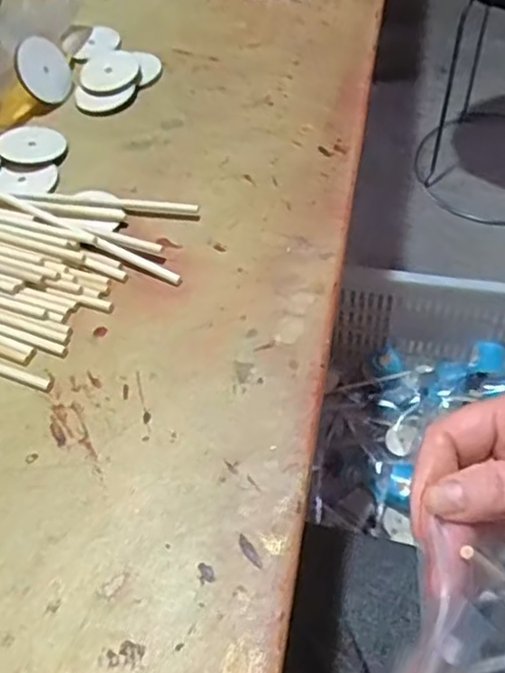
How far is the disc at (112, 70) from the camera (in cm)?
46.5
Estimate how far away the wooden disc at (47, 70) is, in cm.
45.8
